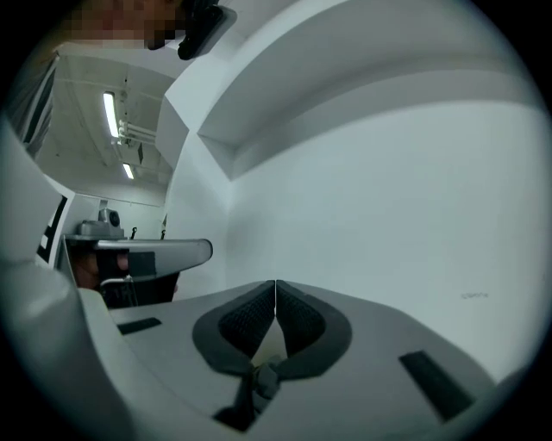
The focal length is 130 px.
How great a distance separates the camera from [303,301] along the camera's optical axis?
0.07 m

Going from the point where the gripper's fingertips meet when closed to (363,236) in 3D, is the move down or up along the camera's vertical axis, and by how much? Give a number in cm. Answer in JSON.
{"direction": "up", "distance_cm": 2.9}

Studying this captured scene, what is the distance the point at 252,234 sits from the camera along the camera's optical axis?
1.087 ft

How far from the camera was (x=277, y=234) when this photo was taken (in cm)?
27.4

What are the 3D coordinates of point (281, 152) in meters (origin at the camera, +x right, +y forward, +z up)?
(0.014, 0.292, 0.160)

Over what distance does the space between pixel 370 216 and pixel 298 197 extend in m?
0.13

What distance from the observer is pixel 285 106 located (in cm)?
28.3

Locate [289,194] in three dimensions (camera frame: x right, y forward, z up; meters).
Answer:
(0.028, 0.263, 0.052)

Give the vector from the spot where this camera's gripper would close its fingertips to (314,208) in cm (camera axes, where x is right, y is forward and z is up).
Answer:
(7.5, 11.5, 7.3)

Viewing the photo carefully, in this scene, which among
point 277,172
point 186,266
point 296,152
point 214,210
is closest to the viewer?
point 186,266

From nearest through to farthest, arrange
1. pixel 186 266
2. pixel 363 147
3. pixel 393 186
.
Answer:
pixel 186 266 → pixel 393 186 → pixel 363 147

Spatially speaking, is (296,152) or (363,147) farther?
(296,152)

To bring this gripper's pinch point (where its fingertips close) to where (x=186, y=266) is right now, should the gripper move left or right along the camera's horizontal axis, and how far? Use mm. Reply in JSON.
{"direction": "left", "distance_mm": 78}

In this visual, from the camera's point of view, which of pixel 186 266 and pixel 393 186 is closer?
pixel 186 266

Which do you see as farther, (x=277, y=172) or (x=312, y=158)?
(x=277, y=172)

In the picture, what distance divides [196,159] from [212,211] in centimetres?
17.9

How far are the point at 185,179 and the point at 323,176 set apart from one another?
0.38 m

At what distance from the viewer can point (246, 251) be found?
0.34 metres

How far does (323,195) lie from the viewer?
0.21 metres

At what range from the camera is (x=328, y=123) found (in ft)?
0.70

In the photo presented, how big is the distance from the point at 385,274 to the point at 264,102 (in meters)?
0.44

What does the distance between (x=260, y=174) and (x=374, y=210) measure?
0.904 feet

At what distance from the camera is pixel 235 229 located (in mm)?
388

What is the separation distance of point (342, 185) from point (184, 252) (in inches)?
8.95

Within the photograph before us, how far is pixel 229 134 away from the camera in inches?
15.20

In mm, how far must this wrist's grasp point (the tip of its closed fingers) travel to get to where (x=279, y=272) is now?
163

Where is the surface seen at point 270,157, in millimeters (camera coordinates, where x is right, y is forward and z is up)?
(-14, 319, 162)
